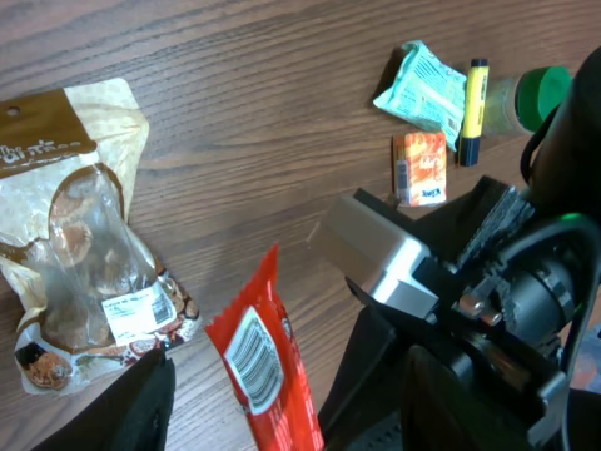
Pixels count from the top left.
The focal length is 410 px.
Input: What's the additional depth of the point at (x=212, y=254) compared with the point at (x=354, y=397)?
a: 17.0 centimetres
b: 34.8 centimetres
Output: a
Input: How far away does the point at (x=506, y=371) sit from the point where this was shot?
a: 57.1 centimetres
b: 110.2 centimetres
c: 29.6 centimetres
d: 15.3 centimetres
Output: d
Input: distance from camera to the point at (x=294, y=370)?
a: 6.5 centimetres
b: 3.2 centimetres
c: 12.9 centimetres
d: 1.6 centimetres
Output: c
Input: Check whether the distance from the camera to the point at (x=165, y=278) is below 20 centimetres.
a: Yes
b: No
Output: b
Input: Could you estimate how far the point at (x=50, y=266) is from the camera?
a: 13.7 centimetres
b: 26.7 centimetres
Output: b
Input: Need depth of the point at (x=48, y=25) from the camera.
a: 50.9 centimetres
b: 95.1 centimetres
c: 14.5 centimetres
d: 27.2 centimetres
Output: d
